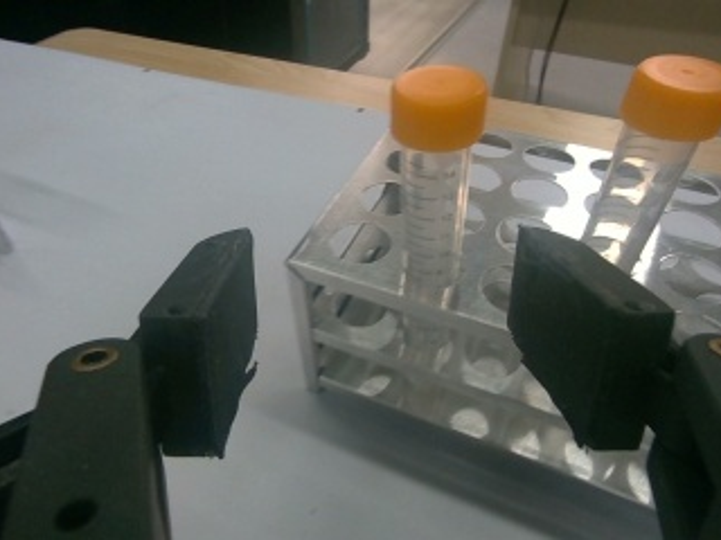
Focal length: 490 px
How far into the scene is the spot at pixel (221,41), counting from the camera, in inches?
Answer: around 52.7 inches
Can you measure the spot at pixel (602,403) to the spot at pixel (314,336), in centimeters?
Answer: around 10.6 centimeters
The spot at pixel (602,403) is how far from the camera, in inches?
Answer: around 2.9 inches
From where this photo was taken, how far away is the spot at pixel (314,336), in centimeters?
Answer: around 16.6 centimeters
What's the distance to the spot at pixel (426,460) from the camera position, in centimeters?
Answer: around 17.6 centimeters
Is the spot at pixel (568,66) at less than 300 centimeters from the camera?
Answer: yes
